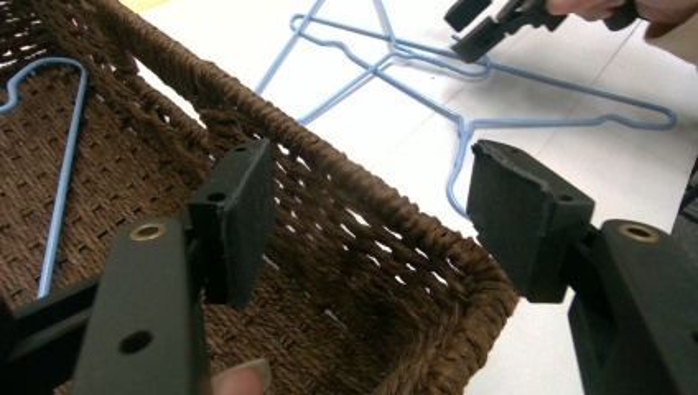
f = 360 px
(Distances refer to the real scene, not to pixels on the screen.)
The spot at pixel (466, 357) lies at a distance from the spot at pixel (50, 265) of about 229 millimetres.
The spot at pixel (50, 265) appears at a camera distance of 201 millimetres.
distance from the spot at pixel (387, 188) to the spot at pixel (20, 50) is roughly 347 millimetres
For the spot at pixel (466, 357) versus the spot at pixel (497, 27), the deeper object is the spot at pixel (497, 27).
